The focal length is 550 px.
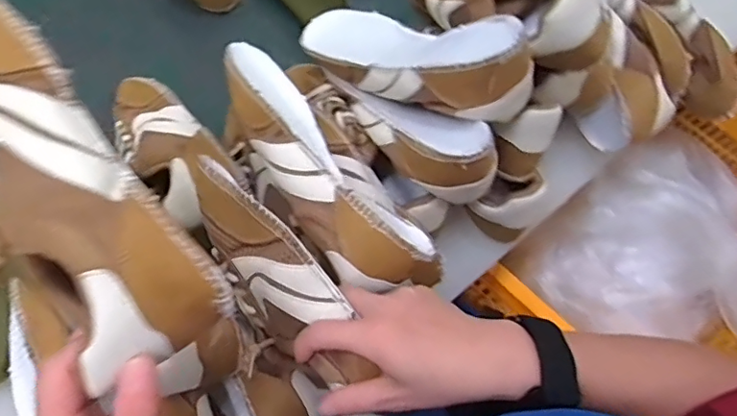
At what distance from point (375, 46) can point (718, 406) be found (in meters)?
0.357

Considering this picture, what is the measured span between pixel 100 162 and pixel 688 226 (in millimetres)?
707

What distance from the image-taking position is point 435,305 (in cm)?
36.0

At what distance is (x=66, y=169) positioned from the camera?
0.803 feet

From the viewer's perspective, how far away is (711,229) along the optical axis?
0.724 metres

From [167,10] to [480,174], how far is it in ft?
1.560

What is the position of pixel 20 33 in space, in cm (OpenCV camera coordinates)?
(-17.3, -8.7, 26.6)

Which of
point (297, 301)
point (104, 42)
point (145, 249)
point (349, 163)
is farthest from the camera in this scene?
point (104, 42)

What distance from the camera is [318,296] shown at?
37.0 centimetres

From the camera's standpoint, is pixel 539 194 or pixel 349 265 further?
pixel 539 194

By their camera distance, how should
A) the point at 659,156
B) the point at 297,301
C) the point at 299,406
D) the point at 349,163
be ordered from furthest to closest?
1. the point at 659,156
2. the point at 349,163
3. the point at 299,406
4. the point at 297,301

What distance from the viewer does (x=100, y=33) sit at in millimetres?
672

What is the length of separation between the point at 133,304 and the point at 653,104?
514 mm

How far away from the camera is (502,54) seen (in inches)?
15.43

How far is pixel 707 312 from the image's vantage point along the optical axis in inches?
28.96

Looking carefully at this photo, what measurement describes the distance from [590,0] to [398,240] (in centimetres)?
25.2

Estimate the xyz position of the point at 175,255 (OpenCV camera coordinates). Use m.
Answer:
(-0.092, 0.022, 0.256)

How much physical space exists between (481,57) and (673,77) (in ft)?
1.012

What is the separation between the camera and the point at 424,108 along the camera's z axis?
46.9 centimetres

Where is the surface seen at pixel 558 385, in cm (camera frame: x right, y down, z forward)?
(11.2, 10.6, 33.2)

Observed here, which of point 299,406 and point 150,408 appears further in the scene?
point 299,406

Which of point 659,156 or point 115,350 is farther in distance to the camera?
point 659,156

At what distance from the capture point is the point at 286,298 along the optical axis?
0.371m
